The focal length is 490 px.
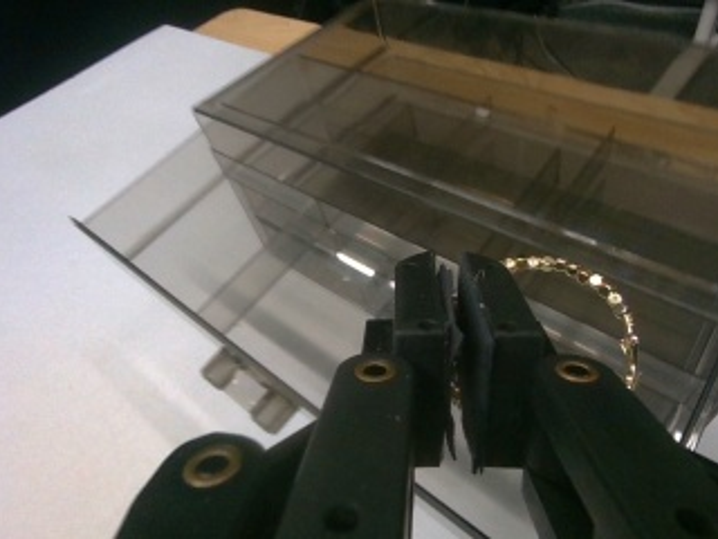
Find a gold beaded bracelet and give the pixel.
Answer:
[586,304]

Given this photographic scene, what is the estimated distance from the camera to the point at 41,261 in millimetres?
356

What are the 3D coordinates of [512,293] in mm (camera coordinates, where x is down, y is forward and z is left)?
(4, 85, -28)

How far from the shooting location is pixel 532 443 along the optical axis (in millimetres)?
73

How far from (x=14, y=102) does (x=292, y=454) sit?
2.230ft

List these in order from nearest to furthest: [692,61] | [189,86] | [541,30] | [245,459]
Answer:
1. [245,459]
2. [692,61]
3. [541,30]
4. [189,86]

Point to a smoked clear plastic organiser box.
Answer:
(553,169)

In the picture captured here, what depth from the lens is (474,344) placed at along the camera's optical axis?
0.082 metres

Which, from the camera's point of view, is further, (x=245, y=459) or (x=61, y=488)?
(x=61, y=488)

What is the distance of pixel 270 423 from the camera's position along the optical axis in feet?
0.479

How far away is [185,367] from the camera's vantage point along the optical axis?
0.271m

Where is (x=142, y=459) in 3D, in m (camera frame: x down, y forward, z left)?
(0.091, 0.241, 0.103)

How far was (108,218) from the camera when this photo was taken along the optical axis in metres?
0.211

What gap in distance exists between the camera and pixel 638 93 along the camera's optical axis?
217mm

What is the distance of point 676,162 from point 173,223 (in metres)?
0.240

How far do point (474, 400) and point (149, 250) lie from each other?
192mm

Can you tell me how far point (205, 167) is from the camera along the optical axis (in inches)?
9.43

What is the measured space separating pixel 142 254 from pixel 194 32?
1.624ft

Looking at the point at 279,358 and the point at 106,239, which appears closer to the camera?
the point at 106,239
